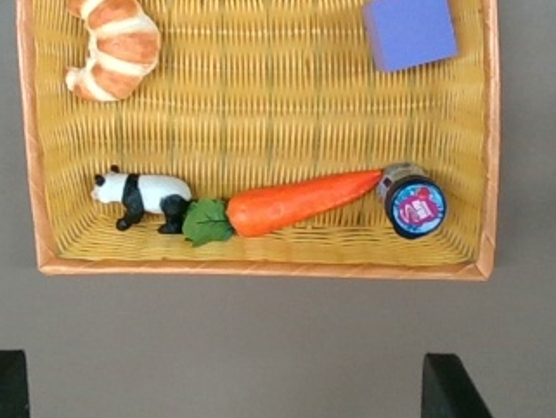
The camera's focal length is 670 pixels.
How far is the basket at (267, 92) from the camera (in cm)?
56.5
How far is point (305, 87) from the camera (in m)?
0.618
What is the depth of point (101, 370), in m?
0.660
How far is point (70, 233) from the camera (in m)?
0.609
